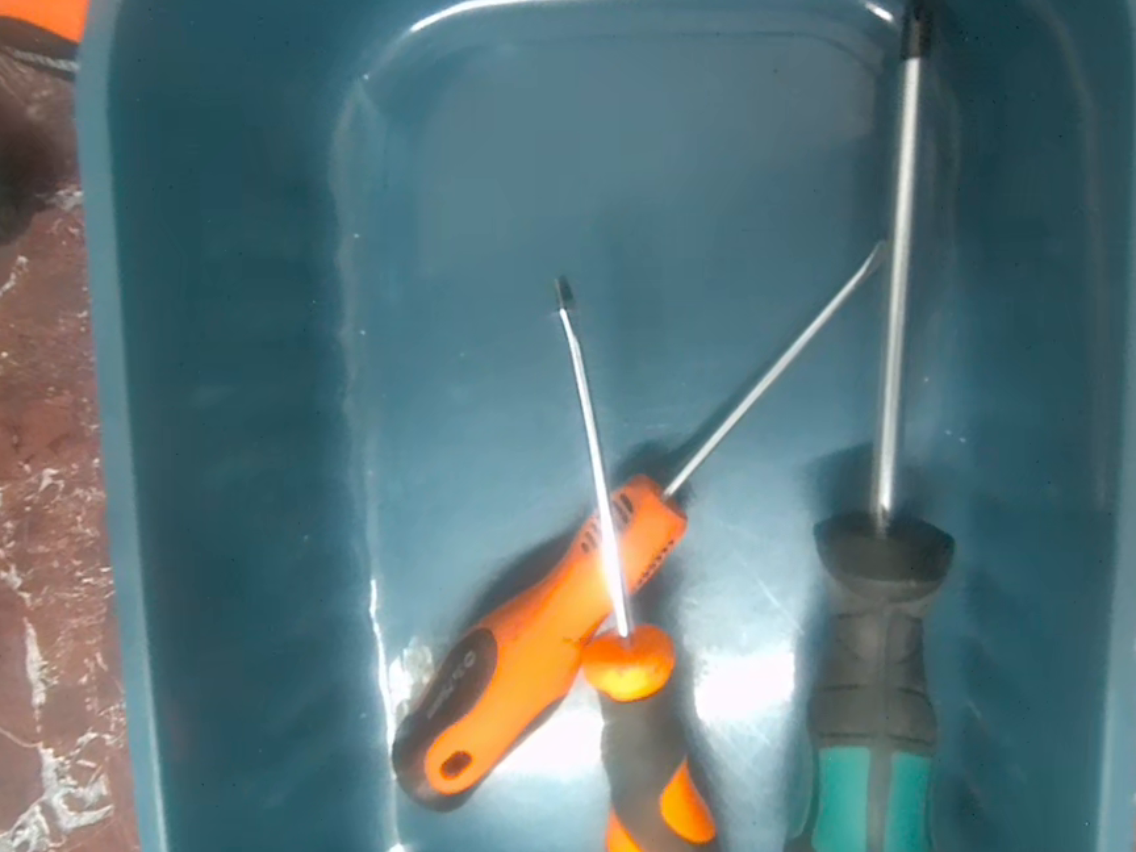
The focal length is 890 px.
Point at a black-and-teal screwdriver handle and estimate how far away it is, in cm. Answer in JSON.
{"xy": [868, 725], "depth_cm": 17.7}
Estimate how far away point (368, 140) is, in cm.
19.8
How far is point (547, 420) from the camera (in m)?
0.204
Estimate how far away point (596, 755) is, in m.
0.213
